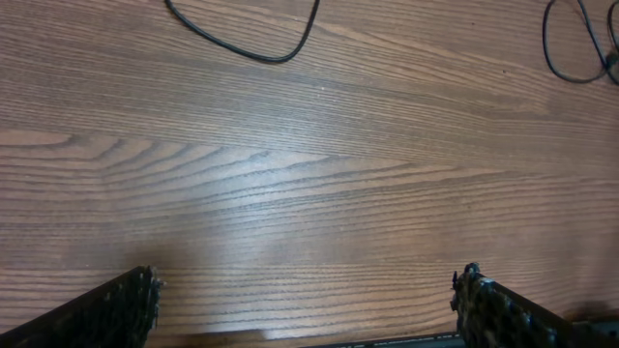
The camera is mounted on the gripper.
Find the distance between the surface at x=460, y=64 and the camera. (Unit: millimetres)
432 millimetres
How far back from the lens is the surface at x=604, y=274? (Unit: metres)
0.468 metres
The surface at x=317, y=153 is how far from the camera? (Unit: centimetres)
35.6 centimetres
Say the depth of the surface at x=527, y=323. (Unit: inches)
2.7 inches
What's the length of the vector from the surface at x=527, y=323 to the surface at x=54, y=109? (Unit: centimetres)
36.8 centimetres
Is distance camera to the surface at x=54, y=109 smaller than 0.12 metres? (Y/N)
N
